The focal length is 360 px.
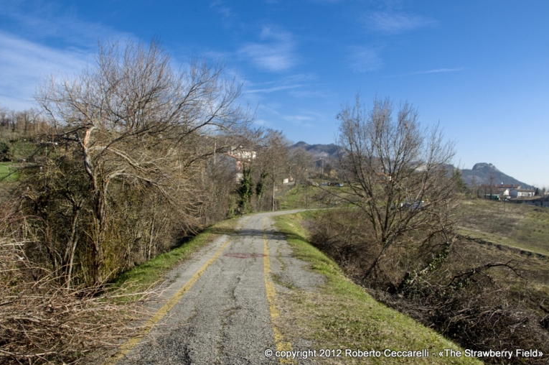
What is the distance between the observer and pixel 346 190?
68.6 feet

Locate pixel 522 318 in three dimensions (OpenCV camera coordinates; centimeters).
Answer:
(601, 329, 889)

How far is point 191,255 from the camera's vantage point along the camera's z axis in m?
11.8

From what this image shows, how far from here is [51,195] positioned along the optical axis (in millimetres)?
9522

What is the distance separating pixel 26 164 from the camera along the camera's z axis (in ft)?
31.7

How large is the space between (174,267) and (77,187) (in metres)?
3.37

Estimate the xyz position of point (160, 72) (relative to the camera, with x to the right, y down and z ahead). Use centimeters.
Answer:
(-509, -491, 1606)

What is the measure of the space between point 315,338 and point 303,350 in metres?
0.43

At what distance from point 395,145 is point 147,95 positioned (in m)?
12.8

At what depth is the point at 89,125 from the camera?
31.4 feet

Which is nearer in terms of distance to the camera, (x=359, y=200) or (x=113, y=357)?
(x=113, y=357)

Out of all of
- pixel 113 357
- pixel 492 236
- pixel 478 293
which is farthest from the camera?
pixel 492 236

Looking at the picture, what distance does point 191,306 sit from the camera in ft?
20.0

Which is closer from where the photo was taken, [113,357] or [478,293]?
[113,357]

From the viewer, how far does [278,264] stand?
10.7m

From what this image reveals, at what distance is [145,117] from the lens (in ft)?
52.2

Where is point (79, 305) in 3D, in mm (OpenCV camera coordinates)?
(-2274, 1433, 4207)

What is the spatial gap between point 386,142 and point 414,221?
15.5ft

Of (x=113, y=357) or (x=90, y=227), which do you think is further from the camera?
(x=90, y=227)

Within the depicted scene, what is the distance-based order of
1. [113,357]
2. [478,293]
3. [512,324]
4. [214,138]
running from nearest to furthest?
[113,357]
[512,324]
[478,293]
[214,138]

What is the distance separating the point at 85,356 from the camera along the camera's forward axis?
154 inches

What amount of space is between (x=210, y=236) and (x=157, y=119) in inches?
232

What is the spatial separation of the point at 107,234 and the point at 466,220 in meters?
17.0
